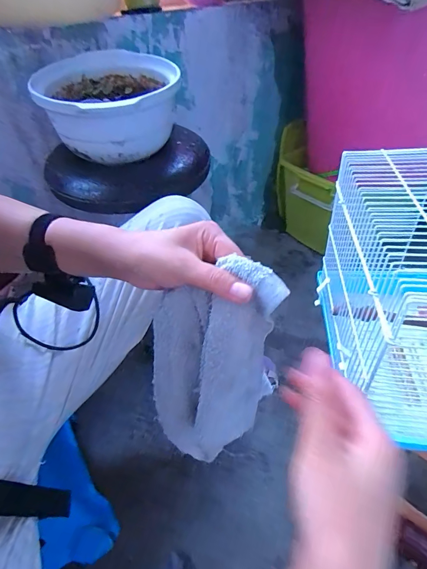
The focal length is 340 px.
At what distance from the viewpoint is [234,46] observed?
0.925 meters

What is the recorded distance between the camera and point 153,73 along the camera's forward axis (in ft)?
2.158

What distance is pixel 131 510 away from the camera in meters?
0.666

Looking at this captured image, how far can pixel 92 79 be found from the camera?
0.682 metres

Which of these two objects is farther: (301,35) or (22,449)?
(301,35)

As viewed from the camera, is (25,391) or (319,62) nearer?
(25,391)

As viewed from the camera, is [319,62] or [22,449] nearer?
[22,449]

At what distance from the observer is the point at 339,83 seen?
103.6cm

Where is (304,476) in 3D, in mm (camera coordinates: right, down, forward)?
(57, 120, 209)

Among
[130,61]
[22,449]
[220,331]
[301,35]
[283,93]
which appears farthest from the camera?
[283,93]

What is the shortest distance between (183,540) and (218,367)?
0.510 metres

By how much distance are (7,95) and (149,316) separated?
0.601m

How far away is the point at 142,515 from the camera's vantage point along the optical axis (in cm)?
66.0

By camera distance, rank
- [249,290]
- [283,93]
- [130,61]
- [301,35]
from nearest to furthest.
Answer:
[249,290]
[130,61]
[301,35]
[283,93]

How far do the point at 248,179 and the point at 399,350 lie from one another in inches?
31.48

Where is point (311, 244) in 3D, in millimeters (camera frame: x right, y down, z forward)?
(348, -142, 1187)

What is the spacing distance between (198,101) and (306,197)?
44.2 cm

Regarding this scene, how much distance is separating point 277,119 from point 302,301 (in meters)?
0.576

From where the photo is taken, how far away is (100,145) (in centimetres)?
57.6

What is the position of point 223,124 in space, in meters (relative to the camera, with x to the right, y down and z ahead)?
(0.031, -0.504, 1.053)

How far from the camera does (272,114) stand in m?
1.046

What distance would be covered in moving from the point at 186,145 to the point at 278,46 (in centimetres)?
52.0

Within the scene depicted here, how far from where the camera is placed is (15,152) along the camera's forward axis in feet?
2.573
